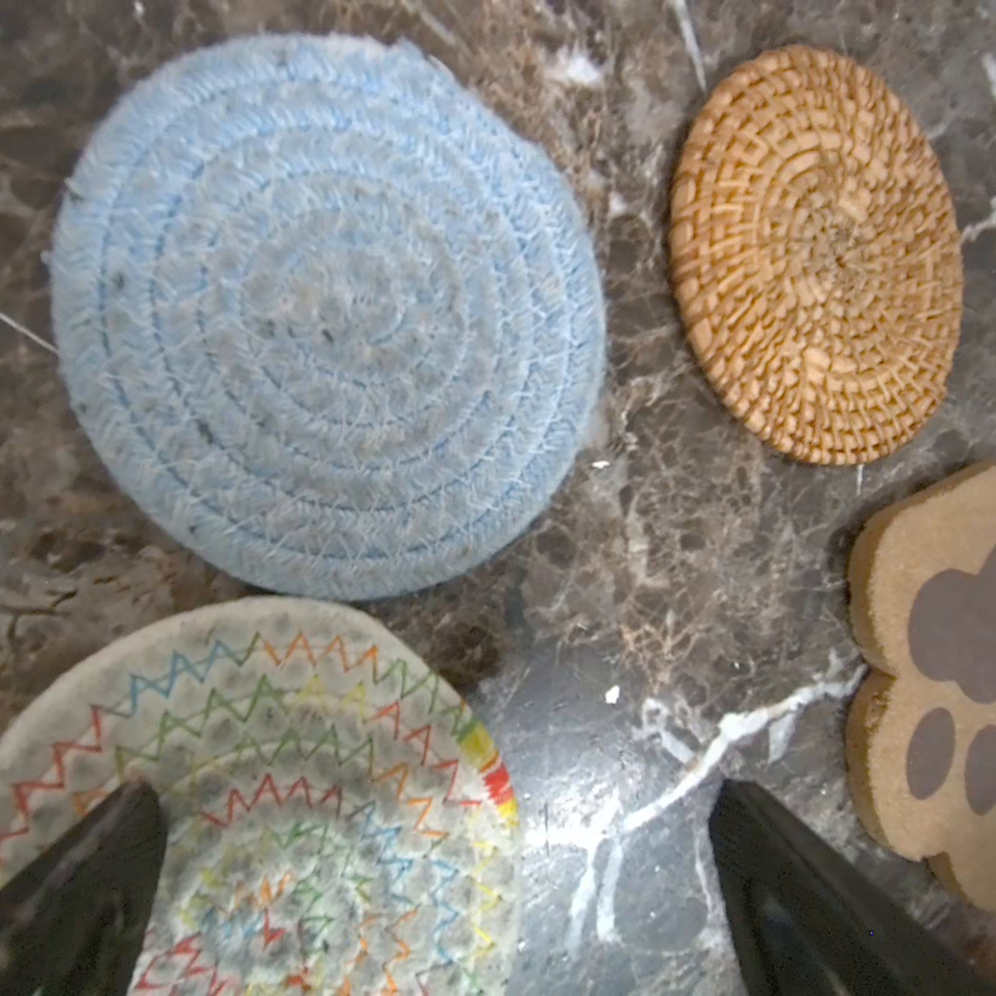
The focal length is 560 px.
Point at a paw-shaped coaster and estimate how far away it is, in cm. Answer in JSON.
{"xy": [980, 634], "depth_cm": 16.8}
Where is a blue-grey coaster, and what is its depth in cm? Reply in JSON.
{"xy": [333, 334], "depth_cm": 10.9}
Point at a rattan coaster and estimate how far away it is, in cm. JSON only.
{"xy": [814, 240], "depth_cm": 15.1}
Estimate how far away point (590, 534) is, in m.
0.13
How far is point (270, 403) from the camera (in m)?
0.10
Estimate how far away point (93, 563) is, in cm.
10.0
